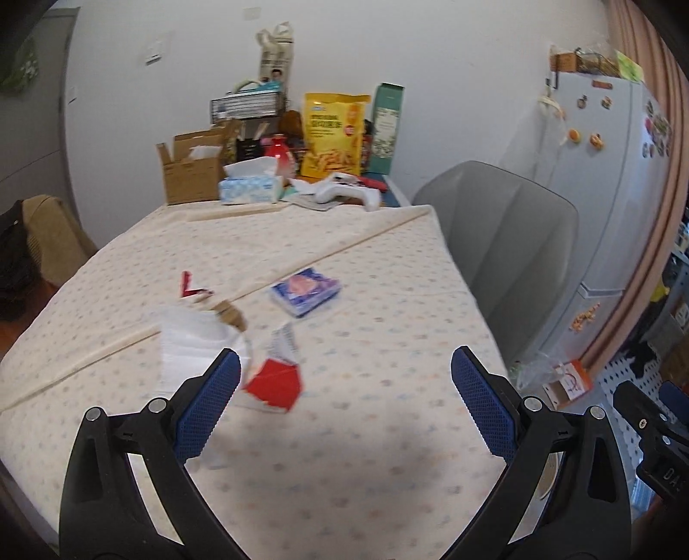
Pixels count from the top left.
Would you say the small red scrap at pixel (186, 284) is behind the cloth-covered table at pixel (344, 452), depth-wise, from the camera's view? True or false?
true
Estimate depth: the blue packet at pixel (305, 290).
Roughly 30.7 cm.
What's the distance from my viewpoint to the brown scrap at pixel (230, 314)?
Somewhere near 25.5 cm.
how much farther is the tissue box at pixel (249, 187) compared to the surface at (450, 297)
The gap is 19.1 cm.
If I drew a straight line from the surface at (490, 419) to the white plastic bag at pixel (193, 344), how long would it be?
24.7 cm or so.
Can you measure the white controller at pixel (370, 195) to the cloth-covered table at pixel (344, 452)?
It comes to 51.6 cm.
